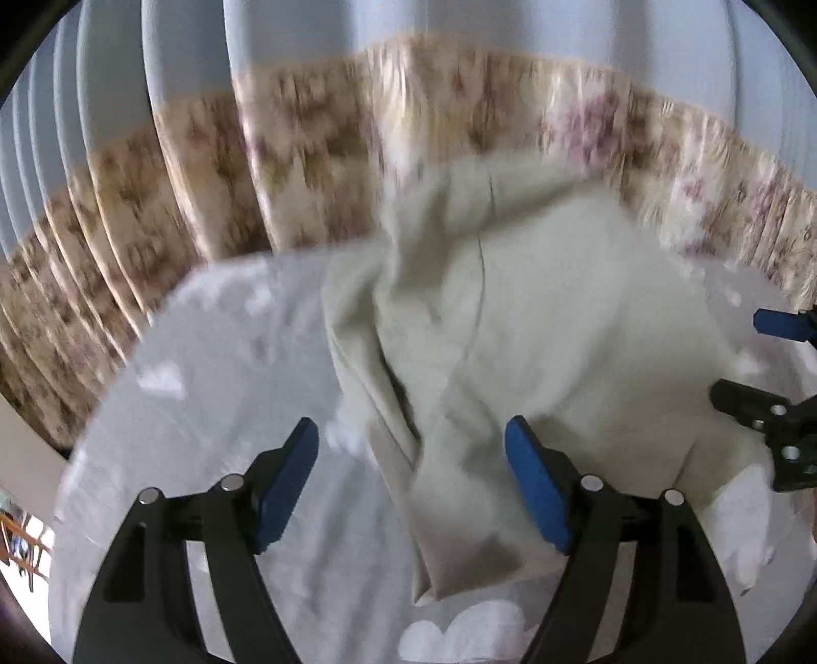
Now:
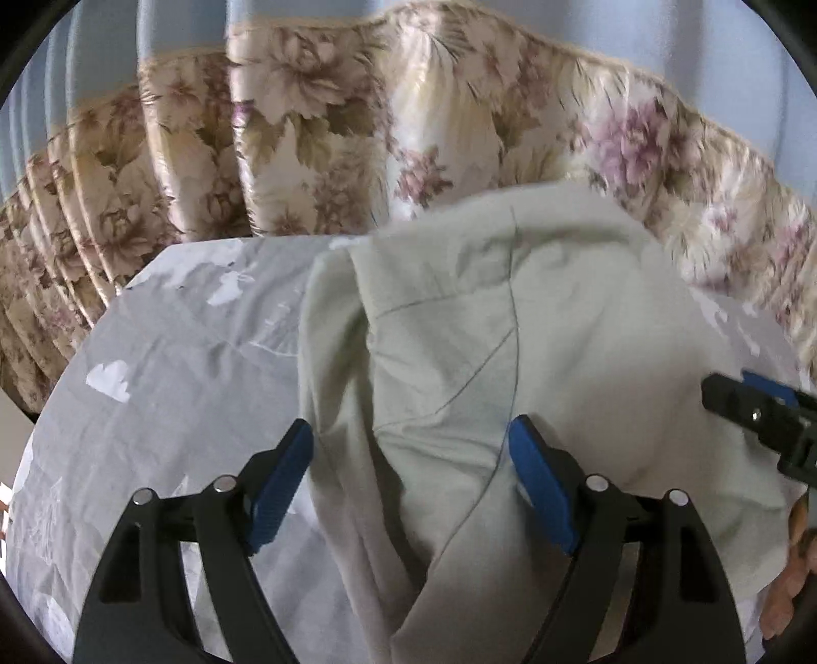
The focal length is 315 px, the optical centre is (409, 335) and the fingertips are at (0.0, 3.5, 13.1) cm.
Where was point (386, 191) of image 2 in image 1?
[385, 205]
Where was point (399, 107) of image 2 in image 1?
[387, 131]
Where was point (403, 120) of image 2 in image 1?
[392, 142]
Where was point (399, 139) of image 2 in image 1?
[390, 158]
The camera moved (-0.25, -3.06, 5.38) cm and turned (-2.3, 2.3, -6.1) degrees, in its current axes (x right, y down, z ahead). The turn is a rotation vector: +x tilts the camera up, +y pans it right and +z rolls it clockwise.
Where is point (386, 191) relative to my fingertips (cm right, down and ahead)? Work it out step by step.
Same point in image 1: (385, 205)
Lens distortion: small
Corrected for the turn = (385, 205) rotated by (2.3, -2.3, 6.1) degrees = (387, 187)
Disparity in y = 187 - 191 = -4 px, too small to triangulate
Estimated depth ≈ 31.5 cm
Right of the camera ≈ -2.4 cm
Down from the camera ≈ -15.6 cm
Offset = (right, down, depth) - fingertips = (-2.4, -15.6, 31.5) - (0.0, 3.5, 13.1) = (-2.4, -19.1, 18.4) cm
Between the fingers? no
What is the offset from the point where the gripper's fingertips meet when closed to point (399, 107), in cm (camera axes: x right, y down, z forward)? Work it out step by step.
Same point in image 1: (387, 131)
Lens distortion: too large to triangulate
Estimated depth ≈ 23.2 cm
Right of the camera ≈ -0.9 cm
Down from the camera ≈ -20.8 cm
Offset = (right, down, depth) - fingertips = (-0.9, -20.8, 23.2) - (0.0, 3.5, 13.1) = (-0.9, -24.3, 10.1) cm
Between the fingers? no
